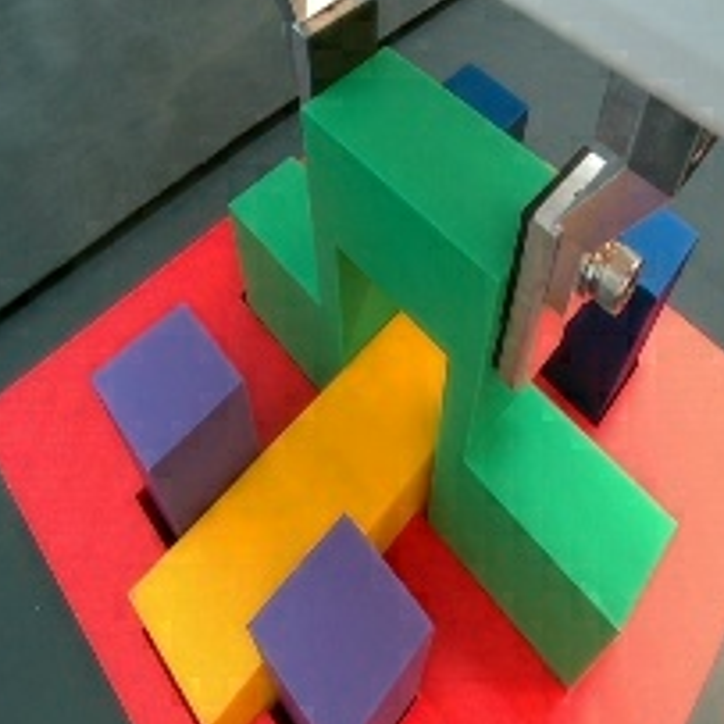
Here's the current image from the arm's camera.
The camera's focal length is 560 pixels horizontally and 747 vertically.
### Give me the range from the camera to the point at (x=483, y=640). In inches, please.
Looks like 6.9 in.

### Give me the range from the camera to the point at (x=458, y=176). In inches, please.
Looks like 5.2 in.

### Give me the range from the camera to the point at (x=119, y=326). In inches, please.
Looks like 9.1 in.

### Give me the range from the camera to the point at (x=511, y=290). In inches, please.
Looks like 4.7 in.

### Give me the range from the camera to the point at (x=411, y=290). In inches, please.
Looks like 5.6 in.

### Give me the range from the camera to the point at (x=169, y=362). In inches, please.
Looks like 6.2 in.

